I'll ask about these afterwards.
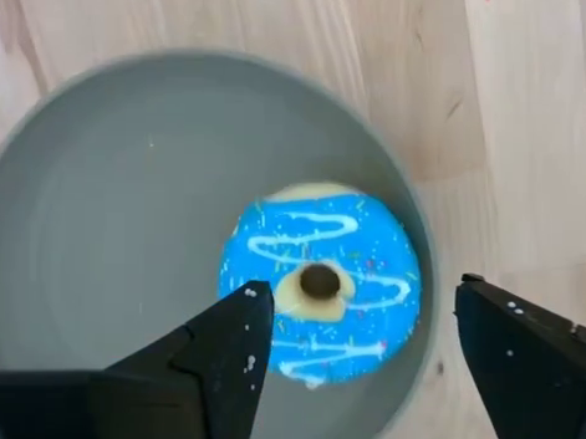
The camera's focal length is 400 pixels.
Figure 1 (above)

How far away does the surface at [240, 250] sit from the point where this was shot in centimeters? about 15.9 cm
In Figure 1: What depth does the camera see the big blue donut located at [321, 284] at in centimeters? about 16.2 cm
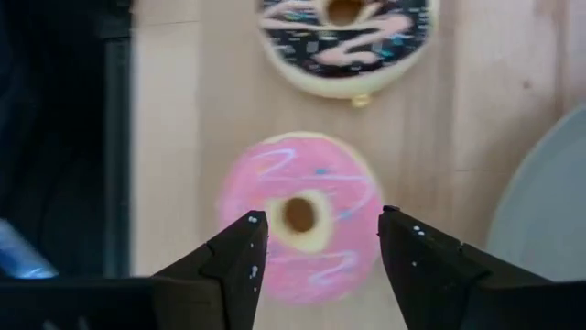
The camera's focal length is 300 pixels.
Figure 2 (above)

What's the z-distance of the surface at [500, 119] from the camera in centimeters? about 14.3 cm
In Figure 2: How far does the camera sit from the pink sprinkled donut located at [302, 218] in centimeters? about 13.9 cm
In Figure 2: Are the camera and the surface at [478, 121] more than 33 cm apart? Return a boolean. false
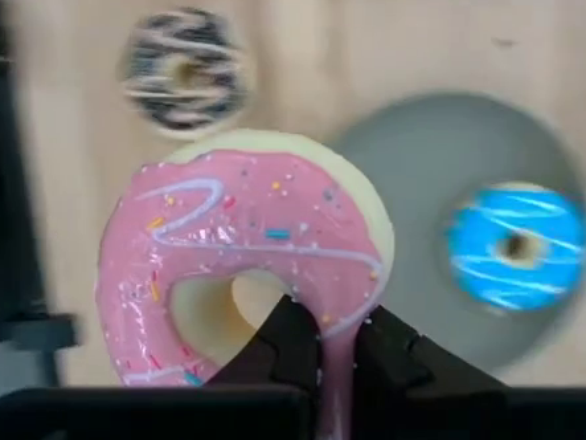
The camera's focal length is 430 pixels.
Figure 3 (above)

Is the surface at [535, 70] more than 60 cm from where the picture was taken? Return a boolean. false
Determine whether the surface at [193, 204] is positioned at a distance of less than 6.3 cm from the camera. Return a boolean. false
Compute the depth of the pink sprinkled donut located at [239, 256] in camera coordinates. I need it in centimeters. about 9.1 cm
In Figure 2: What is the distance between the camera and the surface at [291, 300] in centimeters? about 13.6 cm
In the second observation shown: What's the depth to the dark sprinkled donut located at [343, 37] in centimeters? about 12.8 cm
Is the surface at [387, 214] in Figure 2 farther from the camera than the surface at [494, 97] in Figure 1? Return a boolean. false
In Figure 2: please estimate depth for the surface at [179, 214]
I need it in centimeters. about 17.5 cm
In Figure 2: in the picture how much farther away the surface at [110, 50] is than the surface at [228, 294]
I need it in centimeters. about 12.0 cm
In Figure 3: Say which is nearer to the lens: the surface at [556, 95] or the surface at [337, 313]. the surface at [337, 313]
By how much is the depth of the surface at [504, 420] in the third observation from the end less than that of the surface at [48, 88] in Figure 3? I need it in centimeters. 21.9 cm
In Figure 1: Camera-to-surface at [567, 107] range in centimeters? about 16.4 cm
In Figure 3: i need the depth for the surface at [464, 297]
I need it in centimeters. about 30.5 cm
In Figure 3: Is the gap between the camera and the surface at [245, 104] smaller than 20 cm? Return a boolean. false
